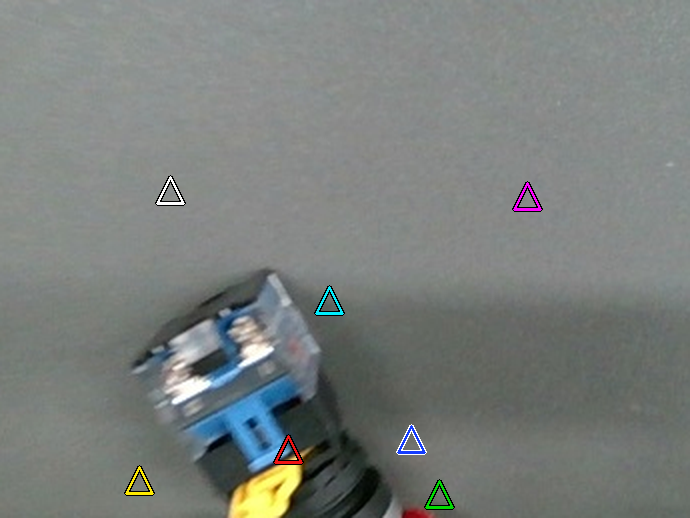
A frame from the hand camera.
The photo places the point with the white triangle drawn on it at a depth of 7.4 inches.
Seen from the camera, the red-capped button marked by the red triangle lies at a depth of 6.3 inches.
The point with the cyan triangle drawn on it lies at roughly 7.5 inches from the camera.
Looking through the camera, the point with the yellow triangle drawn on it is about 7.9 inches away.
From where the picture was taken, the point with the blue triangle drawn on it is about 7.8 inches away.
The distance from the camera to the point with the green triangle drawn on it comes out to 7.9 inches.
